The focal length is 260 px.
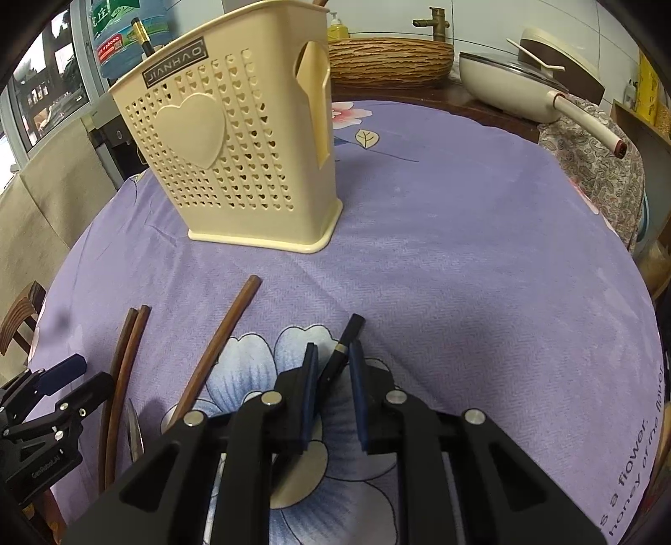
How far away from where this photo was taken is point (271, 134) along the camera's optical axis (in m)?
0.108

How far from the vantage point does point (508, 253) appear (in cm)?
14.9

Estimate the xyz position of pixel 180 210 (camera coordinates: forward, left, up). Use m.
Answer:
(0.178, 0.127, 0.060)

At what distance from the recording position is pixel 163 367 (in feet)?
0.434

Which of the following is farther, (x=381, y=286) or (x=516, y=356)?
(x=381, y=286)

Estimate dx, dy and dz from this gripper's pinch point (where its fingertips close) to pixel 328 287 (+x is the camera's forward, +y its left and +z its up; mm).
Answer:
(26, 5, 34)

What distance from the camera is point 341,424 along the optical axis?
107mm

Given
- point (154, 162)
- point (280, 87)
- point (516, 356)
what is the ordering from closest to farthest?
point (280, 87) → point (516, 356) → point (154, 162)

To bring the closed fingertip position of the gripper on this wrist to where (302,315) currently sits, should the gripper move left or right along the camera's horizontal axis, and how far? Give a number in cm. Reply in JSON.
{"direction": "left", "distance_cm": 2.0}

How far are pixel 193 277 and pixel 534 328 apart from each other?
23.3 cm

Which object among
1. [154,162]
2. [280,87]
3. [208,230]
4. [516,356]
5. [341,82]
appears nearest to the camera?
[280,87]

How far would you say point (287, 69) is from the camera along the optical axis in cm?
8.0

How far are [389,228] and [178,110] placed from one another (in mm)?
158

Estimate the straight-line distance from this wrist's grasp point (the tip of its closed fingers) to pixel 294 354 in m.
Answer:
0.023

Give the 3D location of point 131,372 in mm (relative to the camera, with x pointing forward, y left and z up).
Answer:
(130, 142, -62)

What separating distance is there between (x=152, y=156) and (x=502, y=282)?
9.91 inches

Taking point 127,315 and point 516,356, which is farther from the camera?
point 127,315

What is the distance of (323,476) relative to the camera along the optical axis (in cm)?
9.3

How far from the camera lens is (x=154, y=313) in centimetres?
15.8

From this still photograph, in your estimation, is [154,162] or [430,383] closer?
[430,383]

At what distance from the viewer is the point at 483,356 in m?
0.114

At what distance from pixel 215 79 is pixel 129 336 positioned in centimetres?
17.9

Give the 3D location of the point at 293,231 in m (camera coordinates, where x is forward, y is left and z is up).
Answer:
(0.165, 0.027, 0.035)

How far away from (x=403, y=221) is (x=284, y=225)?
0.280 feet

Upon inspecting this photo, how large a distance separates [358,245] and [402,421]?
126mm

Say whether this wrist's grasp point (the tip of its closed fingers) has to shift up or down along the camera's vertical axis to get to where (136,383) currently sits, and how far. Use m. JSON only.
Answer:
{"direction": "down", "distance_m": 0.030}

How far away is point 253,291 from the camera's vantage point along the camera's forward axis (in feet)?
0.516
